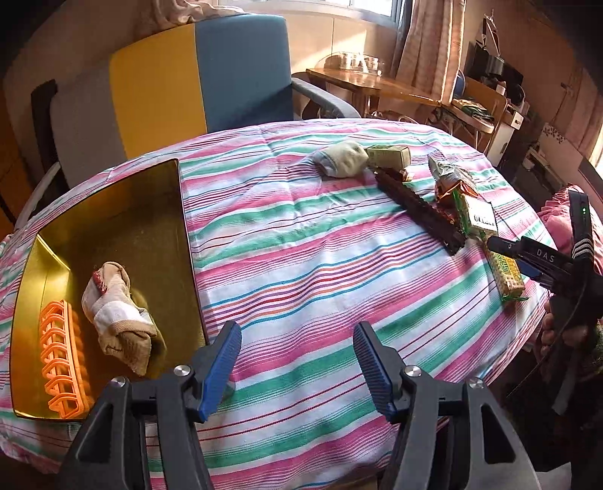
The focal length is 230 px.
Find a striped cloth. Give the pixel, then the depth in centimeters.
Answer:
(320, 264), 22.2 centimeters

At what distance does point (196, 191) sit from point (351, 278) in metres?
0.235

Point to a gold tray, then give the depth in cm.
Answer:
[113,211], 24.6 cm

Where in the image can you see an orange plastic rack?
[62,358]

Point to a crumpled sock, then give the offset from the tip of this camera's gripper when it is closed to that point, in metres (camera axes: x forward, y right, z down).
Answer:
[117,313], offset (0.002, -0.133, 0.002)

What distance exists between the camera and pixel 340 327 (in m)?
0.185

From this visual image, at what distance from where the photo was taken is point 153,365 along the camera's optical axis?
15.8 cm

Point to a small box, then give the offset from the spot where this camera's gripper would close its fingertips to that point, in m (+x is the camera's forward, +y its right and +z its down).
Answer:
(388, 156), offset (0.170, 0.137, -0.193)

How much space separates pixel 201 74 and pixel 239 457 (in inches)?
41.19

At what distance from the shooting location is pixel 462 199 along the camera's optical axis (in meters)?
0.238

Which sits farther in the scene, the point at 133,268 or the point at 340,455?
the point at 133,268

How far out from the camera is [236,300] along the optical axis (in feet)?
0.652

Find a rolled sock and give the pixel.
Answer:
[341, 158]

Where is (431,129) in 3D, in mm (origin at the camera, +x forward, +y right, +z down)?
(492, 379, -376)

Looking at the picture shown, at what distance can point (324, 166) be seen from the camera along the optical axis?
30.4cm

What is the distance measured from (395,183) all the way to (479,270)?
164 millimetres

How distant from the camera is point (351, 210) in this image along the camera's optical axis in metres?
0.274

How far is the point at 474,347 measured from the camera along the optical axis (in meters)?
0.167

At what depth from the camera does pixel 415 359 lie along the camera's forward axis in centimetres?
16.6

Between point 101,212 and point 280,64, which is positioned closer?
point 101,212

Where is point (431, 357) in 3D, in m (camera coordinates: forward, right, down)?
(0.165, 0.118, 0.082)

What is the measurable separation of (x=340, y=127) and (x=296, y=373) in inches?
18.28

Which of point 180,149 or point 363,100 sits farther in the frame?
point 363,100
